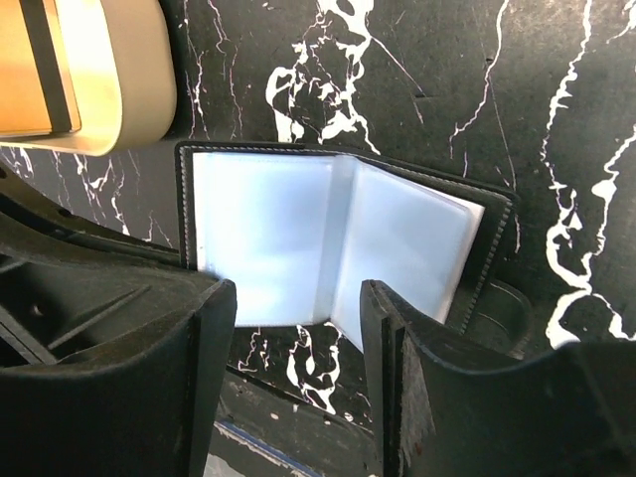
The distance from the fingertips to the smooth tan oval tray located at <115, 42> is 0.15 metres.
